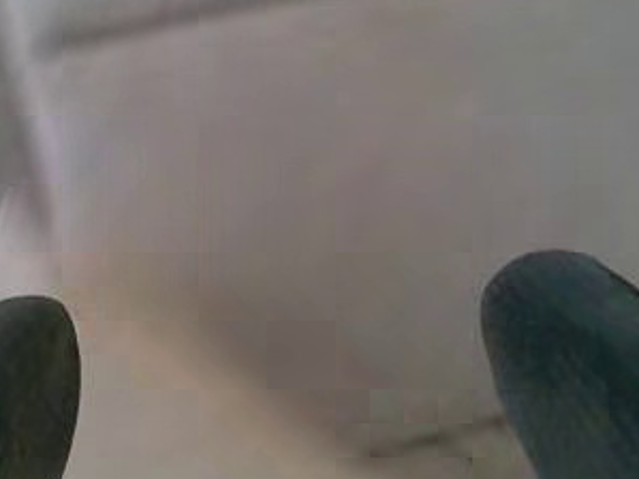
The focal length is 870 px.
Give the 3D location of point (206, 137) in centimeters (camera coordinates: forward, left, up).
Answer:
(62.9, 8.4, 7.3)

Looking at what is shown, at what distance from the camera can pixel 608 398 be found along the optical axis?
3.12 inches

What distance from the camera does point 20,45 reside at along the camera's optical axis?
0.59 m

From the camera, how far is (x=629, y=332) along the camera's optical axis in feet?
0.27

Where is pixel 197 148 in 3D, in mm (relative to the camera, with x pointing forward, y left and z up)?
(628, 90, 66)

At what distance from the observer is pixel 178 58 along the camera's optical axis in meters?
0.61

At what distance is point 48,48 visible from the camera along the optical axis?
23.28 inches

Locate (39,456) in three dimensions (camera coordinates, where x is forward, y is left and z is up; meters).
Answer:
(0.082, 0.027, -0.021)

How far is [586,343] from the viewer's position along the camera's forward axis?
3.31 inches

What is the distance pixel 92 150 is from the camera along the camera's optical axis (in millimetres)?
609

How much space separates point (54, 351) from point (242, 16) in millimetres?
558

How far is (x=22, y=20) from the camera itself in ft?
1.92

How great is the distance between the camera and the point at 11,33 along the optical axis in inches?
23.48
